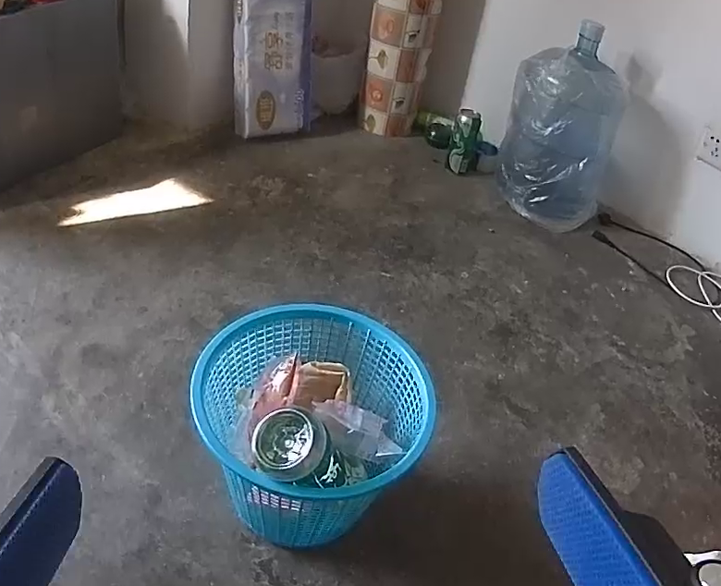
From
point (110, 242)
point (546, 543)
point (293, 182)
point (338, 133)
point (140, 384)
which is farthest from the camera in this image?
point (338, 133)

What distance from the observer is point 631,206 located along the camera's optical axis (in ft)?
4.571

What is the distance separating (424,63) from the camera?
1.435 meters

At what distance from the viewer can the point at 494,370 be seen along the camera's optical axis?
36.15 inches

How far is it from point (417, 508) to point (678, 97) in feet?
3.758

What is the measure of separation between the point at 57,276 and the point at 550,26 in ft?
4.202

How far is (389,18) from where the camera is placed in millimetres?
1326

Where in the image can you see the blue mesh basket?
(311,422)

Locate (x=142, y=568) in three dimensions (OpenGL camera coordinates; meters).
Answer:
(-0.247, -0.322, -0.574)

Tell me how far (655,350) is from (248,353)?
0.815 meters

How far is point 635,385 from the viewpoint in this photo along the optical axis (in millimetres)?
941

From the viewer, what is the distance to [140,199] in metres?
1.132

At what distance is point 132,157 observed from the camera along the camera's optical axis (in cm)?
125.9

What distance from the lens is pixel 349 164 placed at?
136.9 centimetres

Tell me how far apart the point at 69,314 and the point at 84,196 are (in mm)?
373

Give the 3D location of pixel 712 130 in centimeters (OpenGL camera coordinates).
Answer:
(87.2, 39.6, -117.0)

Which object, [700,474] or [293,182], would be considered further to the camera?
[293,182]

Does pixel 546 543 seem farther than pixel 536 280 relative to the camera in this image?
No

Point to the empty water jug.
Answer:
(559, 147)
